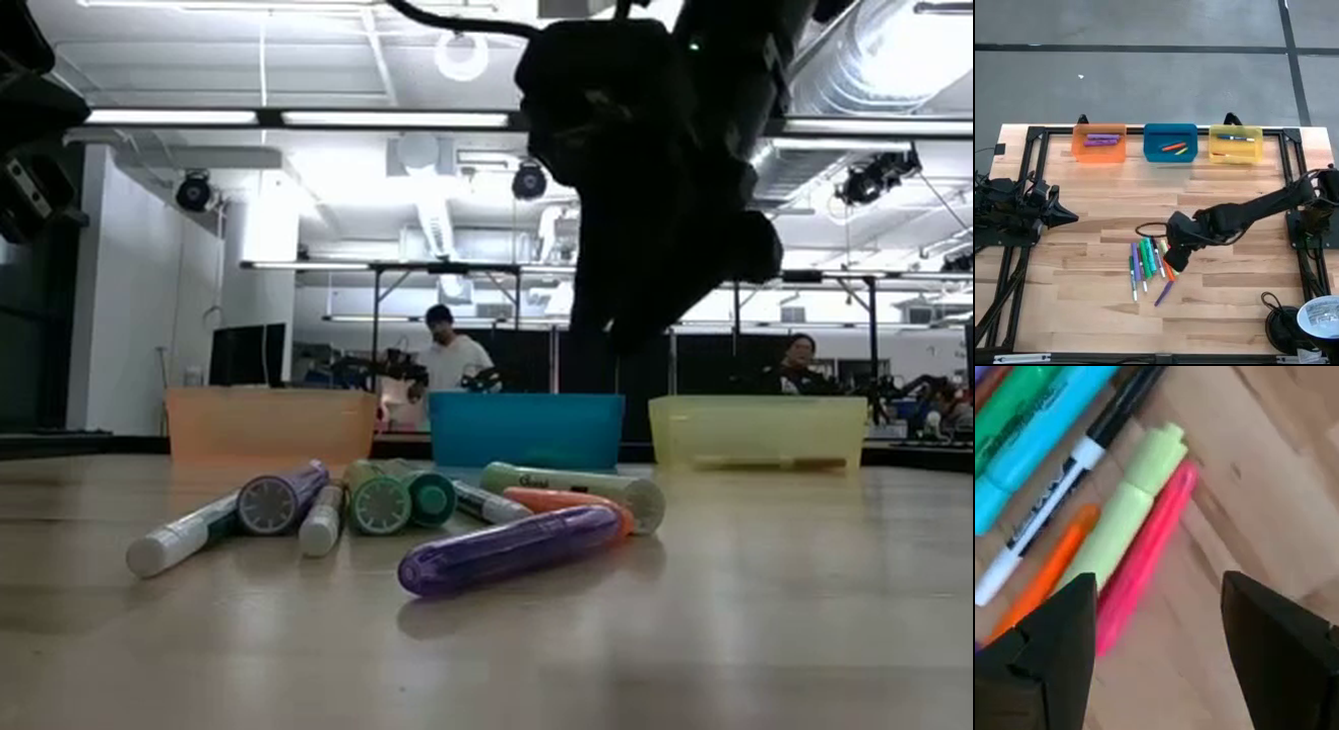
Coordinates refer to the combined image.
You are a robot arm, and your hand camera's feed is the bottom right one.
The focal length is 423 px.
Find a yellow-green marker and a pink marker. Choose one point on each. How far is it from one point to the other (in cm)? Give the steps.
Yellow-green marker: at (1127, 510), depth ≈ 17.0 cm
Pink marker: at (1153, 548), depth ≈ 17.4 cm
Offset in the image plane ≈ 1.9 cm
Depth offset = 17.4 - 17.0 = 0.4 cm
Straight-line distance = sqrt(offset in the image plane^2 + depth offset^2) = sqrt(1.9^2 + 0.4^2) = 1.9 cm
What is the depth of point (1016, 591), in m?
0.195
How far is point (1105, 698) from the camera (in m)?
0.185
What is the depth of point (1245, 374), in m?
0.175
